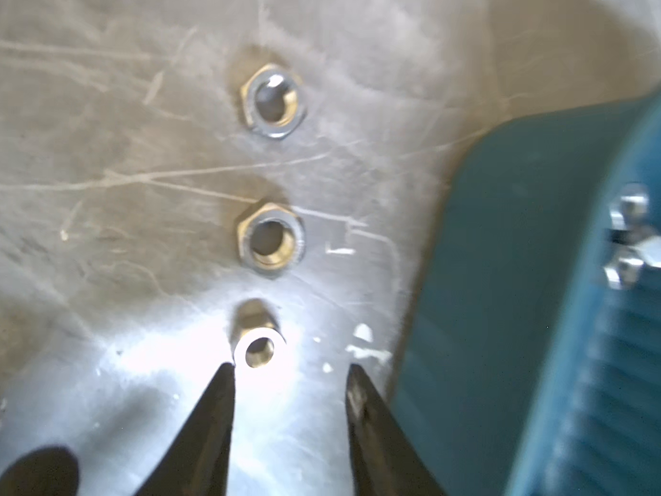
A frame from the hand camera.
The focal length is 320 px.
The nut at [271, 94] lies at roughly 11.6 cm from the camera.
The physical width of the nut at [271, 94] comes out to 2.4 cm.
